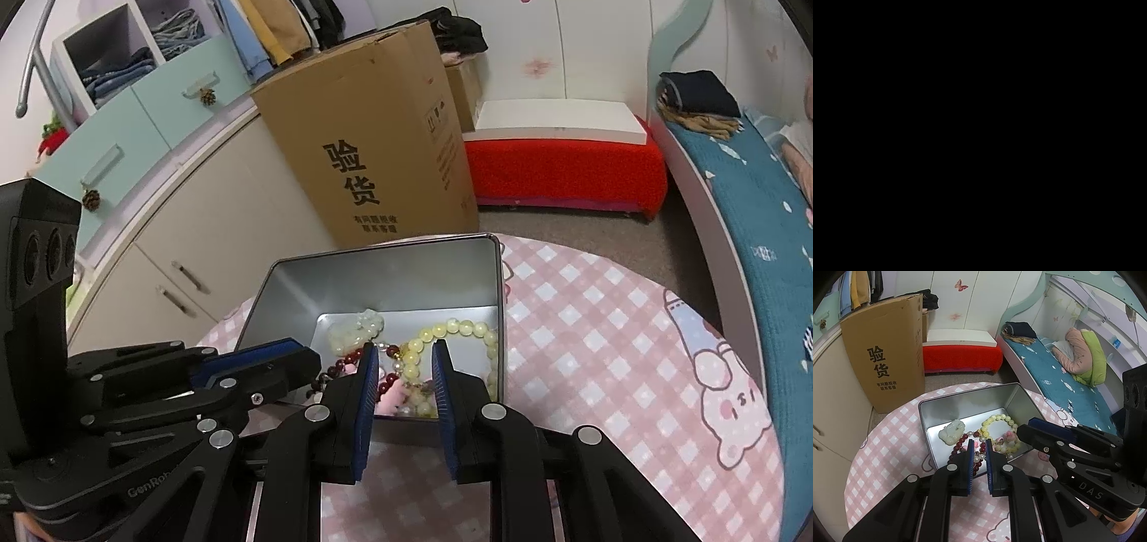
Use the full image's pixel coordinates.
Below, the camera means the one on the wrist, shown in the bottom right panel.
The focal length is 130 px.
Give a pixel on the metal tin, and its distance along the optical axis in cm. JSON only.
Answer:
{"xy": [971, 404], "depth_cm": 18.2}

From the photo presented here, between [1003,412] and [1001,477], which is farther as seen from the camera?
[1003,412]

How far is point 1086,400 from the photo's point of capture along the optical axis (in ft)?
2.978

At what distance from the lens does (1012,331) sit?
41.22 inches

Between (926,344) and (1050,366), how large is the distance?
1121 mm

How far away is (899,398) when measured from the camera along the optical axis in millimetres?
807

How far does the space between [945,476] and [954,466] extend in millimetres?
10

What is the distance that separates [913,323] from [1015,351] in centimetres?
87.6

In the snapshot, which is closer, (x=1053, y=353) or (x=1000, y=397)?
(x=1000, y=397)

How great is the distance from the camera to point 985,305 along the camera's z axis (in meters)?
0.985

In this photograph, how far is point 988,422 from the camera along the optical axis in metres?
0.208

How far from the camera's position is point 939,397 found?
0.140 meters

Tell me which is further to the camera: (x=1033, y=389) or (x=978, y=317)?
(x=978, y=317)

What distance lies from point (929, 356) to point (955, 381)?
0.375 m

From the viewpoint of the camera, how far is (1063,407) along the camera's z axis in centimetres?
74.4

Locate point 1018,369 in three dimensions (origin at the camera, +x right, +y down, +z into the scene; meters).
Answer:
(0.325, -0.349, 1.030)

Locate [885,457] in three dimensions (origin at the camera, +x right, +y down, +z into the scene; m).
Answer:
(-0.140, 0.069, 0.143)

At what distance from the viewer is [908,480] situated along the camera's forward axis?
0.061m
